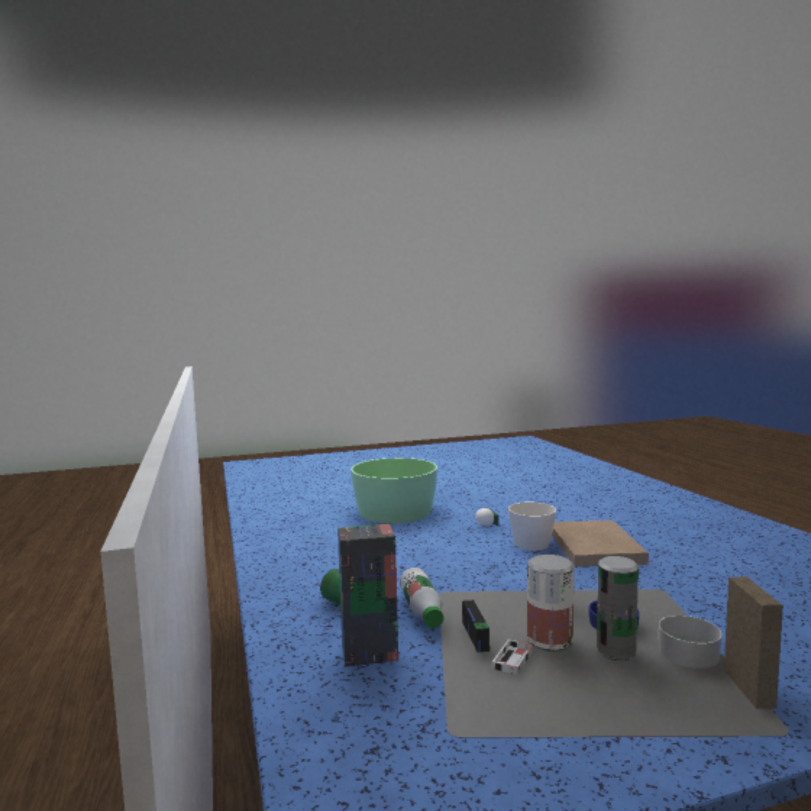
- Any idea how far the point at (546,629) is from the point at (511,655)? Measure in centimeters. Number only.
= 6.2
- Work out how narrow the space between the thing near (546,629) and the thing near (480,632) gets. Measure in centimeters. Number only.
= 6.2
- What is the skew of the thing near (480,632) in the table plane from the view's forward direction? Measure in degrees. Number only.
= 8
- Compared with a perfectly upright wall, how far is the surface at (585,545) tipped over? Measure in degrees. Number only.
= 90
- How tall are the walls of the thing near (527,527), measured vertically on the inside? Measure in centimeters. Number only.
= 7.1
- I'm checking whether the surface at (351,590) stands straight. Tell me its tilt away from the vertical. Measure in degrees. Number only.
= 0
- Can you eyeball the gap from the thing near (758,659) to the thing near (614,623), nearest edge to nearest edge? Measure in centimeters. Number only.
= 11.0
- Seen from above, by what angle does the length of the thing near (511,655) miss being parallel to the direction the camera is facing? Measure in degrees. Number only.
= 29
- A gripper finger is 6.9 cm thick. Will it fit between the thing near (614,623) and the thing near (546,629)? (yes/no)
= No
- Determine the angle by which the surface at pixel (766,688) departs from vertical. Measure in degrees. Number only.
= 0
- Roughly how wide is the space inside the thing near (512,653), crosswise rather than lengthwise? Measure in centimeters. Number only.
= 3.1
